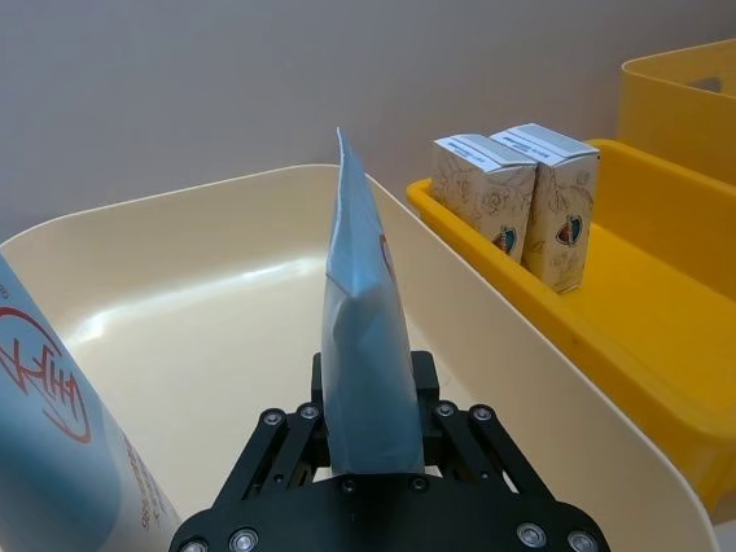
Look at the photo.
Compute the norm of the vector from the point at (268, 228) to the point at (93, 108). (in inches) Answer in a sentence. The direct distance between the point at (268, 228) and the point at (93, 108) works out to 5.5 inches.
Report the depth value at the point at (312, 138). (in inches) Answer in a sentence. The distance from the camera to the point at (312, 138) is 14.8 inches.
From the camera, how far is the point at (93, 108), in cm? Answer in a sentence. In this image, the depth of the point at (93, 108) is roughly 31.5 centimeters.
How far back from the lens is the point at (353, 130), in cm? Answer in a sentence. Measured from the camera, the point at (353, 130) is 38.4 centimeters away.
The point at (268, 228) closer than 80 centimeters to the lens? Yes
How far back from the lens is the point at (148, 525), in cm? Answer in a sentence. In camera coordinates, the point at (148, 525) has a depth of 13.3 centimeters.
